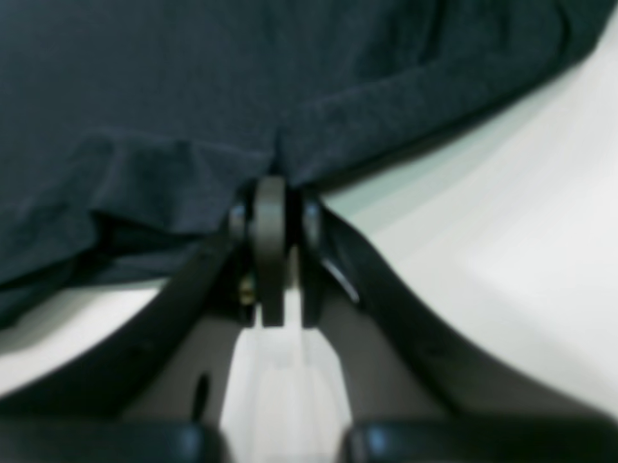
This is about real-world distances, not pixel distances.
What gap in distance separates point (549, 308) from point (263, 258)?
92 millimetres

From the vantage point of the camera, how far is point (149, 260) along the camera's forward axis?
159 millimetres

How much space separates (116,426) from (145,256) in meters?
0.135

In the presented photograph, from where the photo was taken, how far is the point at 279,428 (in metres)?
0.136

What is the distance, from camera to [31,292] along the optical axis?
169 mm

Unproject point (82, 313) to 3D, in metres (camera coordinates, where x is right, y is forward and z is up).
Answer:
(-0.117, 0.175, -0.043)

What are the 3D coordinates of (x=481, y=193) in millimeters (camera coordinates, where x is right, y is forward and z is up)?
(61, 128, 14)

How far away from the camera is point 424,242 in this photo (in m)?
0.132

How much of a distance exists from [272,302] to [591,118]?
4.76 inches

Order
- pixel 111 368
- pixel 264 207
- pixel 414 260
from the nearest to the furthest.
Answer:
pixel 111 368 < pixel 264 207 < pixel 414 260

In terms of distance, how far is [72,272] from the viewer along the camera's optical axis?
0.546 feet

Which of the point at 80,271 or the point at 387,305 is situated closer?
the point at 387,305

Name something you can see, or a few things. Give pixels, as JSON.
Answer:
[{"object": "cloth", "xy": [132, 96]}]

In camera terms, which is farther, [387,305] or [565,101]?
[565,101]

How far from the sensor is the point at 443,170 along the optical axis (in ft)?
0.439

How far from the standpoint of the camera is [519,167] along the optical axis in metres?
0.126

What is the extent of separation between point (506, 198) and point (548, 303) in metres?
0.036

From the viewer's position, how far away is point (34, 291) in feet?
0.555
